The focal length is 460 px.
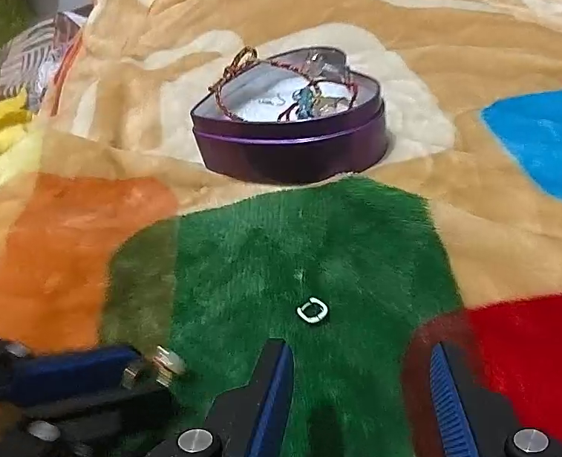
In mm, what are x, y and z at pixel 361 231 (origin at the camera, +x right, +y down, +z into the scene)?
(33, 1, 188)

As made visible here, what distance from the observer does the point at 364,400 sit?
5.61 inches

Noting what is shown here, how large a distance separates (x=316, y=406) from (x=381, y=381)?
0.92 inches

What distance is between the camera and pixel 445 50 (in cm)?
27.6

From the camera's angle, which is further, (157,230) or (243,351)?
(157,230)

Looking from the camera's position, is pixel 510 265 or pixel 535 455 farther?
pixel 510 265

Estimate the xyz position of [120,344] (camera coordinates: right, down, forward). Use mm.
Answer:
(-62, 43, 164)

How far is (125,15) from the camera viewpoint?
0.582 meters

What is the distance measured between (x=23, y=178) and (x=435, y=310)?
24.4 centimetres

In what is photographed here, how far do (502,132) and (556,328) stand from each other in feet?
0.386

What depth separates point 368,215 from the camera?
0.629 feet

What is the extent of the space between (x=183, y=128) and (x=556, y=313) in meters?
0.240

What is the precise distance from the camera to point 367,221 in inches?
7.48

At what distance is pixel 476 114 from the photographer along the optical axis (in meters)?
0.230

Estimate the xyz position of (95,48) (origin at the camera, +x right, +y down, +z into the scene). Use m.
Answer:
(-0.269, -0.249, 0.575)

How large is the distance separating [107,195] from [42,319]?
0.093m

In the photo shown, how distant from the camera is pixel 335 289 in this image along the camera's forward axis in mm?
175

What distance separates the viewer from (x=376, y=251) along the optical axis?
18.0 cm

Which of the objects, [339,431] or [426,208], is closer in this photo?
[339,431]

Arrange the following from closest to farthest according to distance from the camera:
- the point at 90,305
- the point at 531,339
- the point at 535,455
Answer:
the point at 535,455 < the point at 531,339 < the point at 90,305

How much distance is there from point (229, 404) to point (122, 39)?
0.587m

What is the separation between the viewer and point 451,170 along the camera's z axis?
20.3 cm

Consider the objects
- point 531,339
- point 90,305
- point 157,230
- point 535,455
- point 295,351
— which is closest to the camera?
point 535,455
